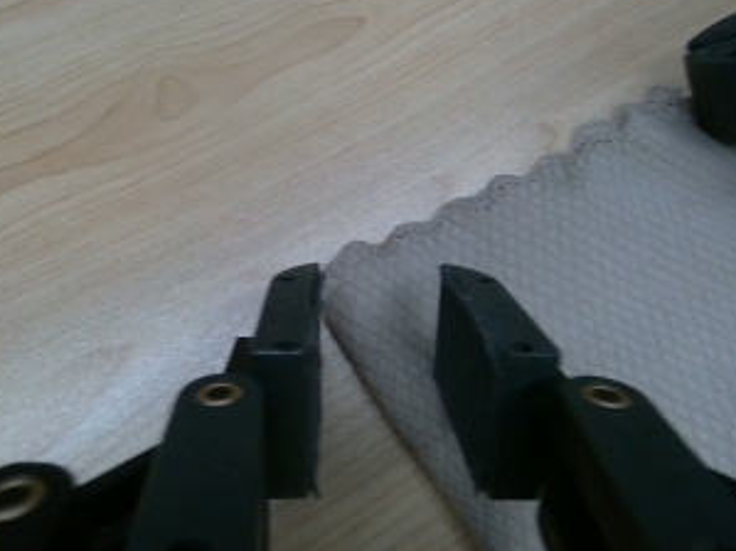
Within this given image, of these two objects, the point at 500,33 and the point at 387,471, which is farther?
the point at 500,33

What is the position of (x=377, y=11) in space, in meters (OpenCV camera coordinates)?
(0.003, -0.077, 0.157)

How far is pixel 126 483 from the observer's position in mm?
63

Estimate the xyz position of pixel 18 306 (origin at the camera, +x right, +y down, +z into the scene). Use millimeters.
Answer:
(-76, 7, 110)

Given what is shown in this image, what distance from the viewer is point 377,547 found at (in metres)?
0.10

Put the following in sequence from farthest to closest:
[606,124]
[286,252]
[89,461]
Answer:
1. [606,124]
2. [286,252]
3. [89,461]

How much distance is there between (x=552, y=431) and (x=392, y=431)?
40mm

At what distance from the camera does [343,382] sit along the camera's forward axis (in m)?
0.10

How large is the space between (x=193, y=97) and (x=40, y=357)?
0.07m

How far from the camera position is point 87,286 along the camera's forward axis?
0.373ft

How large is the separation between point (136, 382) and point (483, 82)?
116 millimetres

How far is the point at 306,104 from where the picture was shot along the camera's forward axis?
0.459 feet

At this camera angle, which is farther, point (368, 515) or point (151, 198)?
point (151, 198)

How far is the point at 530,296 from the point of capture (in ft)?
0.40

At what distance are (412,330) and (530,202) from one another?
0.176ft

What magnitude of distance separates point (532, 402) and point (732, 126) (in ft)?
0.35

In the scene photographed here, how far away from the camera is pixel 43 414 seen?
0.10 metres

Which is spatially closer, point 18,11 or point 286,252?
point 286,252

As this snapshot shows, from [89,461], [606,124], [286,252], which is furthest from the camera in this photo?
[606,124]

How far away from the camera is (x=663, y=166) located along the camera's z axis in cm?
14.1

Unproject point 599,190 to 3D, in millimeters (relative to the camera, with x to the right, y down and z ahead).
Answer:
(56, -21, 136)

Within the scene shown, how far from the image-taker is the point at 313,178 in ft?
0.43
